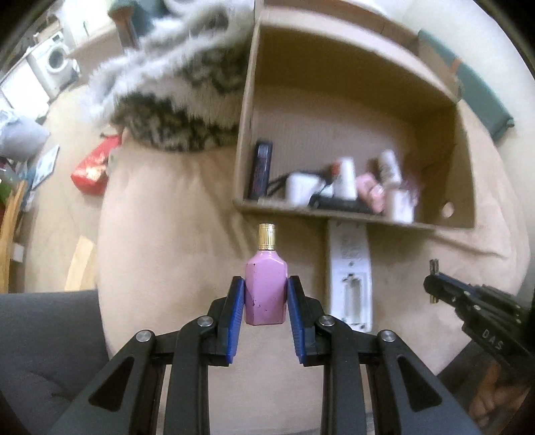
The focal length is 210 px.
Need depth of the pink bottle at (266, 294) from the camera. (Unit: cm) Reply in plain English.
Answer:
Measured from the camera, the pink bottle at (266, 294) is 11.1 centimeters away.
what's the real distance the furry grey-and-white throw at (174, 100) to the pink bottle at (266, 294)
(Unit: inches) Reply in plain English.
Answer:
The distance separating the furry grey-and-white throw at (174, 100) and the pink bottle at (266, 294) is roughly 8.7 inches.
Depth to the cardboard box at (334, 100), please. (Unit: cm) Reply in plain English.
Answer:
From the lens, the cardboard box at (334, 100) is about 23.5 centimeters away.
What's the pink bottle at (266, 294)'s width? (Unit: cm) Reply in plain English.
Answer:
In reality, the pink bottle at (266, 294) is 2.4 centimeters wide.
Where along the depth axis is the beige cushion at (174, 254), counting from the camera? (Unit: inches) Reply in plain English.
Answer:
From the viewpoint of this photo, the beige cushion at (174, 254) is 7.6 inches away.
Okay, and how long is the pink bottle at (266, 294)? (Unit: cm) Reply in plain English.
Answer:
The longest measurement of the pink bottle at (266, 294) is around 5.9 centimeters.
